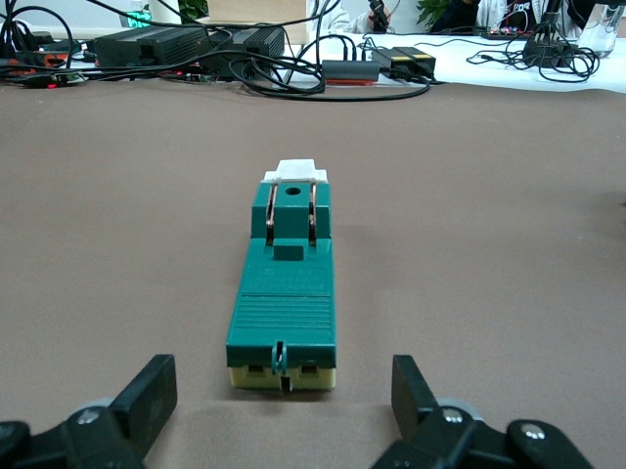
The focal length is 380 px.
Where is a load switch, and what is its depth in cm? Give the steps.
Location: (285, 294)
Edge pixels: (242, 276), (334, 276)
Span in pixels = 334 - 242 = 92 px
Actual span ≈ 4.3 cm
Distance from the camera = focal length × actual span / span in pixels = 380 × 4.3 / 92 = 17.8 cm
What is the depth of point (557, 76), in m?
0.714
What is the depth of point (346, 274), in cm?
22.5
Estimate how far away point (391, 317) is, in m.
0.197
